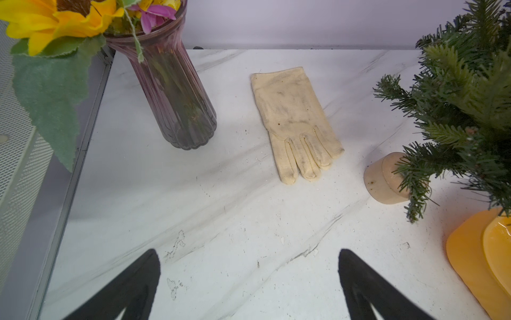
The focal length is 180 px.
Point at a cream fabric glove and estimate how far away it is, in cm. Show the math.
Position in the image: (295, 122)
Edges: (281, 71), (316, 178)
Size in pixels = √((316 − 281)² + (178 − 71)²) = 113 px
Real size ≈ 24.6 cm
Depth = focal length × real size ÷ size in pixels = 180 × 24.6 ÷ 113 = 39.2 cm
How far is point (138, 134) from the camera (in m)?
0.35
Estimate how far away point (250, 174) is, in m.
0.33
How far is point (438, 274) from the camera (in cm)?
29.0
